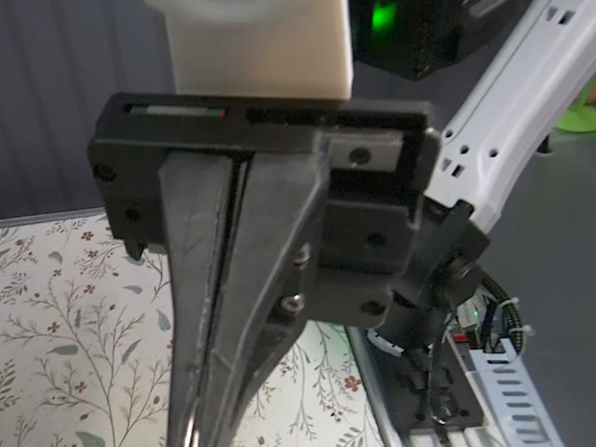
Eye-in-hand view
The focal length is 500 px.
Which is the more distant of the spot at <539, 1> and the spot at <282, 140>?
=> spot at <539, 1>
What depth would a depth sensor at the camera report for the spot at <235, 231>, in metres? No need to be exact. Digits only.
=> 0.13
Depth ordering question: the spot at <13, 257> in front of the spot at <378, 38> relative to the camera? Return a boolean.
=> False
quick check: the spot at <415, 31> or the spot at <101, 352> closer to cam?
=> spot at <415, 31>
